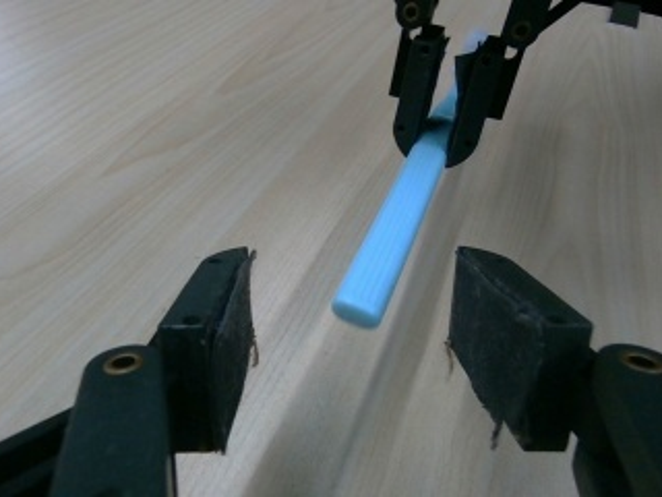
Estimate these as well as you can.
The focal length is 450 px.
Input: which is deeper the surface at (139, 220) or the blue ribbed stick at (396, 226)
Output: surface at (139, 220)
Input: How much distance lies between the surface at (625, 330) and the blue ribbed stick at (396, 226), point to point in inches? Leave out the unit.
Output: 3.9
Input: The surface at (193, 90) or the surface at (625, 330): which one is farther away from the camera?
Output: surface at (193, 90)
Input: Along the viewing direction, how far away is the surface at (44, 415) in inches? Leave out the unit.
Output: 5.1
